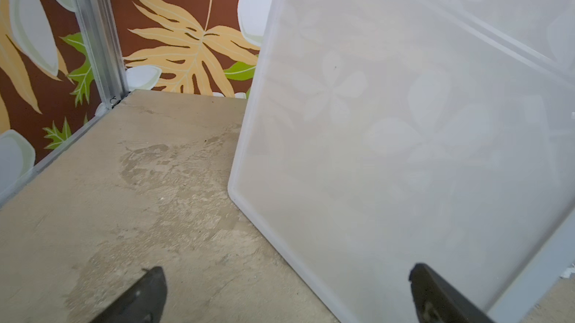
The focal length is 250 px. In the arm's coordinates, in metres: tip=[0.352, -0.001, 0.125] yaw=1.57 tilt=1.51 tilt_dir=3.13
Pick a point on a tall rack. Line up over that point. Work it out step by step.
Tall rack: at (417, 112)
Going straight down, the gripper lands: below the picture
Offset right in the picture ≈ 0.071 m
Offset up in the picture ≈ 0.077 m
Picture right, in the arm's axes = (cos(yaw), sin(yaw)) = (cos(1.57), sin(1.57)) = (0.001, 1.000)
Picture up, in the arm's axes = (-sin(yaw), cos(yaw)) = (-1.000, 0.001)
Move = offset right * picture right + offset up * picture up = 0.071 * (0.001, 1.000) + 0.077 * (-1.000, 0.001) = (-0.077, 0.071) m
Target = tip + move = (0.352, -0.001) + (-0.077, 0.071) = (0.275, 0.070) m
Distance to move = sqrt((-0.077)^2 + 0.071^2) = 0.105 m
Already lined up (within 0.02 m)? 0.105 >= 0.02, so no
